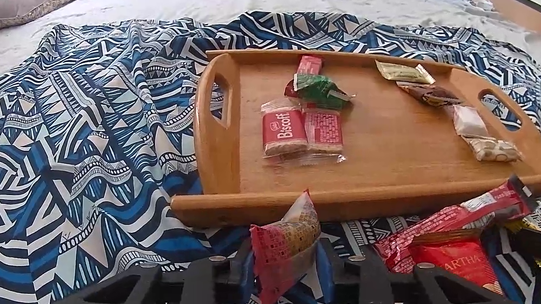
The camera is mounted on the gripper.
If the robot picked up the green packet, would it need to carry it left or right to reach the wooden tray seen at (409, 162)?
right
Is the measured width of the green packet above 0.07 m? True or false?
False.
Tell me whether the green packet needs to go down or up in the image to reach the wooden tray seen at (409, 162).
down
